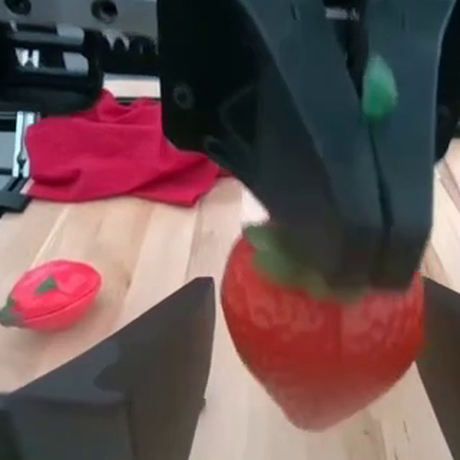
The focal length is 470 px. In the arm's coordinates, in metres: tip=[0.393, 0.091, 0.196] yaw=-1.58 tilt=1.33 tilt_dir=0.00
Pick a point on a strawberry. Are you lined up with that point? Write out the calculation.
Strawberry: at (318, 327)
Going straight down, the gripper lands at: (317, 290)
Offset right in the image ≈ -0.002 m
Offset up in the image ≈ -0.023 m
Image right, in the arm's axes = (cos(yaw), sin(yaw)) = (cos(-1.58), sin(-1.58)) = (-0.009, -1.000)
Image up, in the arm's axes = (-sin(yaw), cos(yaw)) = (1.000, -0.009)
Move = offset right × image right + offset up × image up = -0.002 × (-0.009, -1.000) + (-0.023) × (1.000, -0.009) = (-0.023, 0.002) m
New position = tip + move = (0.393, 0.091) + (-0.023, 0.002) = (0.370, 0.093) m
Distance to move = √((-0.023)² + 0.002²) = 0.023 m
Lined up (within 0.02 m)? 0.023 ≥ 0.02, so no
